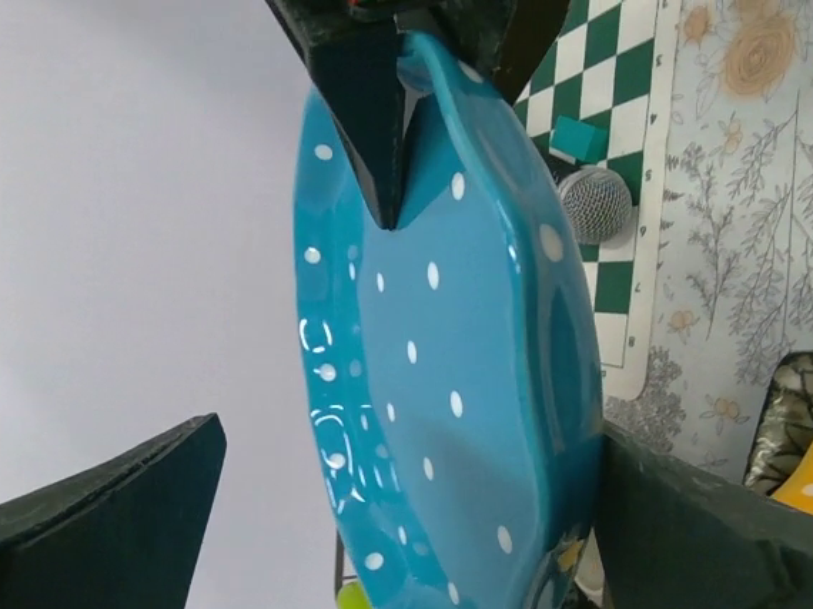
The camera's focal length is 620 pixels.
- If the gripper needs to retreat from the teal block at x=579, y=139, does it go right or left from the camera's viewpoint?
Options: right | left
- left
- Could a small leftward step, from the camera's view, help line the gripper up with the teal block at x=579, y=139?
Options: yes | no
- no
